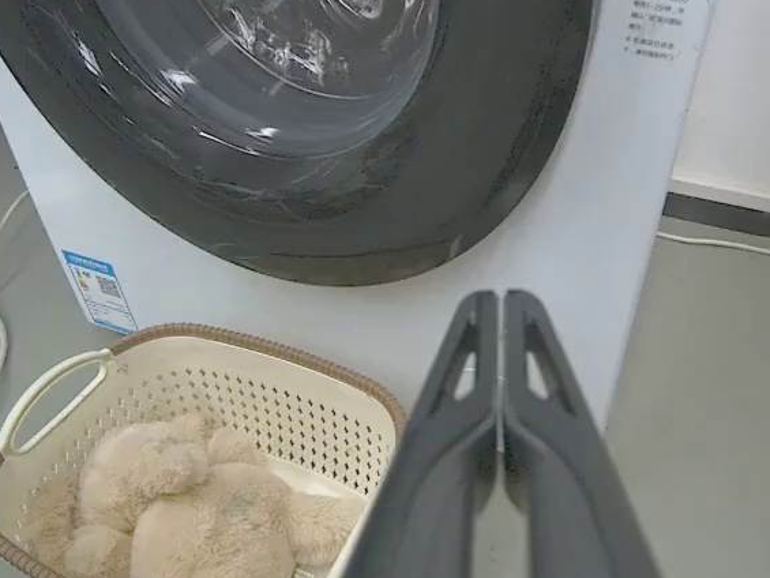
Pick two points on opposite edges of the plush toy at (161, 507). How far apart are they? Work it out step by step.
Physical size ≈ 19.4 cm
Endpoints: (82, 469), (291, 571)
Size in pixels = √((291 - 82)² + (571 - 469)²) = 233 px
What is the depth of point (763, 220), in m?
1.003
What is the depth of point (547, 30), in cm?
35.9
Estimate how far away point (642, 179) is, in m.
0.439
